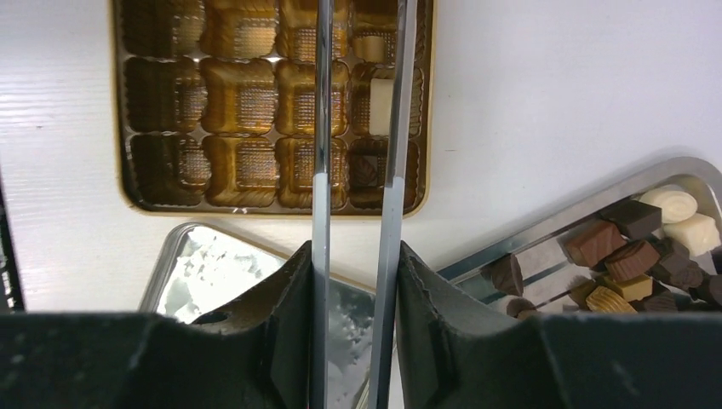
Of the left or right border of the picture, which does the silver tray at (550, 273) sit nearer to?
Right.
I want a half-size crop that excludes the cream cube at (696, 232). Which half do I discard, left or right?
Right.
